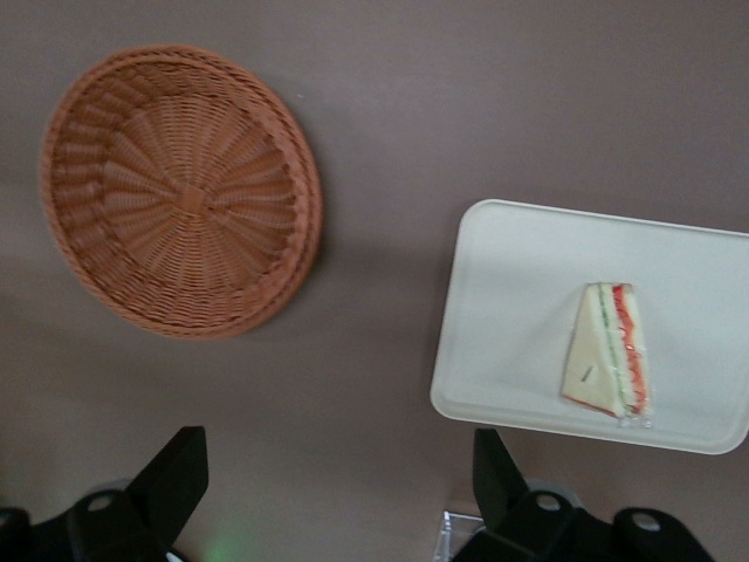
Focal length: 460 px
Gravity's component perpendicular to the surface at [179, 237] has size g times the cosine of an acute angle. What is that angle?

3°

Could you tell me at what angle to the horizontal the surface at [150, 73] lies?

59°

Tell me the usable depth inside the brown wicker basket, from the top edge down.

1.7 inches

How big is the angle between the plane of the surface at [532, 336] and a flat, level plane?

1°

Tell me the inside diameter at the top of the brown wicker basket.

10.7 inches

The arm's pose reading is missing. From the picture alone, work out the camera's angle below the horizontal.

75°

